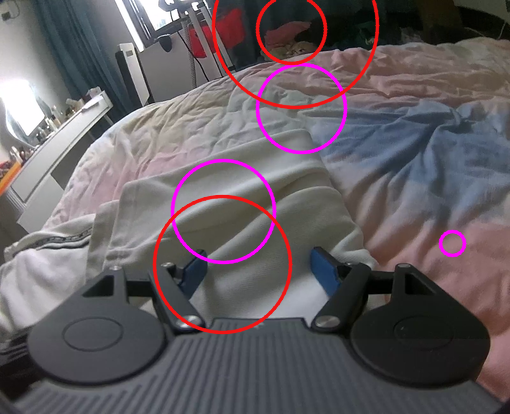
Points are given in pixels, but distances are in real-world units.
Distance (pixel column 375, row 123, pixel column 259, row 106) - 20.8 centimeters
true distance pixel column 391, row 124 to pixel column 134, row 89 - 105.3 centimeters
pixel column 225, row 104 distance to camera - 46.2 centimeters
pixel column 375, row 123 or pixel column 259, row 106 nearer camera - Pixel column 375, row 123
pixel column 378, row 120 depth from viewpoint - 28.5 centimeters
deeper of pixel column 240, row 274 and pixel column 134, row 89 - Pixel column 134, row 89
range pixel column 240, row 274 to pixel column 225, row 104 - 40.8 centimeters
